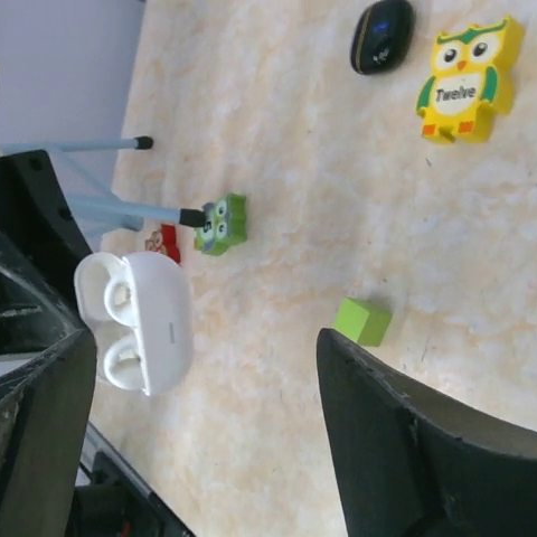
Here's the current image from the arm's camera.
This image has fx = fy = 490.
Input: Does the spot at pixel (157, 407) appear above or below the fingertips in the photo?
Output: Below.
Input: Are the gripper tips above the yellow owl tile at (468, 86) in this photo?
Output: No.
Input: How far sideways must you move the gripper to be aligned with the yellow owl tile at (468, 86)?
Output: 15.5 centimetres right.
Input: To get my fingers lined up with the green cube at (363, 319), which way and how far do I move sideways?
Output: 10.0 centimetres right.
